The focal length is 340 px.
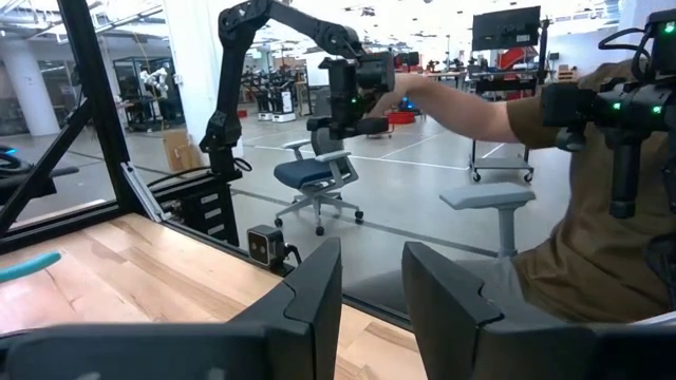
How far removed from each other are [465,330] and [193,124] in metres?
3.996

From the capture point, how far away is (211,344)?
0.035 m

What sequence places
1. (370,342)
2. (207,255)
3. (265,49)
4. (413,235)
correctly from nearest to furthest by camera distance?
(370,342), (207,255), (413,235), (265,49)

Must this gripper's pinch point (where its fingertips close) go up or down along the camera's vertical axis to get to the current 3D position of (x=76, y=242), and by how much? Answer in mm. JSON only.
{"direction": "down", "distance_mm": 70}

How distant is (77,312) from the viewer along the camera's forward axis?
416 mm

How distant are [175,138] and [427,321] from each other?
3719 mm

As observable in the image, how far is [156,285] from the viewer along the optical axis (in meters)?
0.463

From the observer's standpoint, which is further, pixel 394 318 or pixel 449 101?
pixel 449 101

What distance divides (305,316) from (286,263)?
0.443m

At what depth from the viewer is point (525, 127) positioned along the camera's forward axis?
1.852 feet

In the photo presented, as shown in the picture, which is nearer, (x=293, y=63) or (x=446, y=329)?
(x=446, y=329)

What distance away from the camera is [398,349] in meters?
0.324

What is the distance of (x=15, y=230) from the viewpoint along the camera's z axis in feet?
2.101

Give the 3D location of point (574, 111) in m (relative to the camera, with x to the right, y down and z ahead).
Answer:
(0.248, -0.087, 0.360)

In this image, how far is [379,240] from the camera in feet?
6.762

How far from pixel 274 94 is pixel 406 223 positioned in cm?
316.5

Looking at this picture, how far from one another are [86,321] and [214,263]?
16.5 centimetres

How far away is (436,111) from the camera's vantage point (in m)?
0.605

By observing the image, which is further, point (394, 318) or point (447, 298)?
point (394, 318)

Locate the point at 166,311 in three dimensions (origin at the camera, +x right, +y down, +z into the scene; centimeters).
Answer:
(-20.8, 14.1, 40.4)

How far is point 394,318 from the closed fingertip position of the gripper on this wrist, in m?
0.289

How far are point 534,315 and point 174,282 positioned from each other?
0.496 meters

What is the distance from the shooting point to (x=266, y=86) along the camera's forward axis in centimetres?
465.5

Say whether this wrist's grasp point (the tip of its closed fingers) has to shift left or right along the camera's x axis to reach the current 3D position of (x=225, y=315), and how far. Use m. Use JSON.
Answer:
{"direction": "left", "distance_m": 0.143}

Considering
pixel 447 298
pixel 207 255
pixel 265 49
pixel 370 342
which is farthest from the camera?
pixel 265 49

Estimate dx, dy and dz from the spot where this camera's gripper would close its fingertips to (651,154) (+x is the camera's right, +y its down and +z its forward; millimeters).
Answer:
(348, -64, 281)

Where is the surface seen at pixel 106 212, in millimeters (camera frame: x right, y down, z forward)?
(-497, 41, 716)
